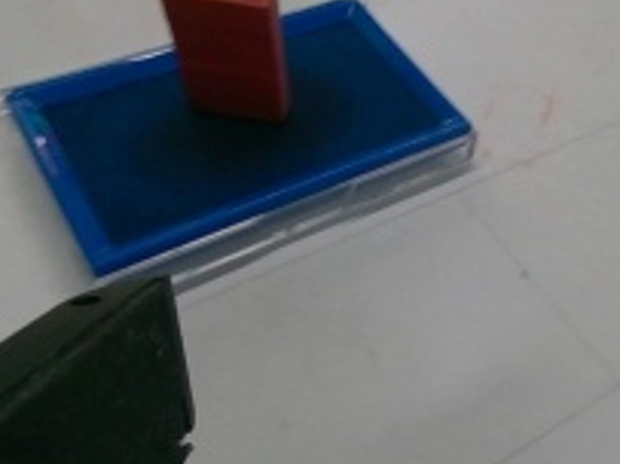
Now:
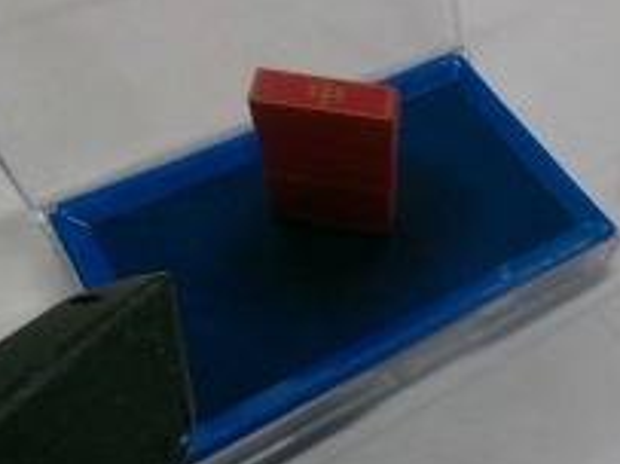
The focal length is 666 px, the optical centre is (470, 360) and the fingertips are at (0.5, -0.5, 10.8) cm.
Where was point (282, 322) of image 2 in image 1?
[190, 180]
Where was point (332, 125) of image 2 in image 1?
[225, 14]
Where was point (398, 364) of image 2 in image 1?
[287, 220]
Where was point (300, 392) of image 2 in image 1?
[199, 226]
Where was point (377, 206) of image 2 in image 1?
[270, 93]
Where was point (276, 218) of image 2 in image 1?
[192, 109]
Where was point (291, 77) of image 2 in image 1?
out of view
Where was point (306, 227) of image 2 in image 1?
[217, 116]
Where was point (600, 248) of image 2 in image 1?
[459, 141]
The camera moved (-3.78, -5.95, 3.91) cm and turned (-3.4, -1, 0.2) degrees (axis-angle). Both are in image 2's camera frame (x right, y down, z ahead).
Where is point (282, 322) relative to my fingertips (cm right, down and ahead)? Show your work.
Same point in image 1: (190, 180)
Lens distortion: small
With the camera's turn undone = (190, 180) rotated by (3.4, 1, -0.2) degrees = (198, 139)
Disparity in y = 139 - 322 = -183 px
Pixels from centre = 139 - 360 = -221 px
Depth = (focal length · move down - pixels from centre · move ahead) / disparity = (666 · (-5.95) - (-221) · 3.91) / (-183) = (-3962.7 - (-864.11)) / (-183) = -3098.59 / (-183) = 16.9 cm
Right of the camera = (x - centre x) · depth / focal length = (282 - 470) · 16.9 / 666 = -4.8 cm
Down from the camera = (y - centre y) · depth / focal length = (322 - 360) · 16.9 / 666 = -1.0 cm
Offset = (right, down, depth) - fingertips = (-4.8, -1.0, 16.9) - (0.5, -0.5, 10.8) = (-5.3, -0.5, 6.1) cm
Between the fingers? no
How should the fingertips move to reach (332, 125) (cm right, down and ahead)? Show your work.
Same point in image 1: (225, 14)
Lens distortion: small
With the camera's turn undone = (225, 14) rotated by (3.4, 1, -0.2) degrees = (229, -35)
Disparity in y = -35 - 125 = -160 px
Pixels from centre = -35 - 360 = -395 px
Depth = (focal length · move down - pixels from centre · move ahead) / disparity = (666 · (-5.95) - (-395) · 3.91) / (-160) = (-3962.7 - (-1544.45)) / (-160) = -2418.25 / (-160) = 15.1 cm
Right of the camera = (x - centre x) · depth / focal length = (332 - 470) · 15.1 / 666 = -3.1 cm
Down from the camera = (y - centre y) · depth / focal length = (125 - 360) · 15.1 / 666 = -5.3 cm
Offset = (right, down, depth) - fingertips = (-3.1, -5.3, 15.1) - (0.5, -0.5, 10.8) = (-3.6, -4.8, 4.3) cm
Between the fingers? no
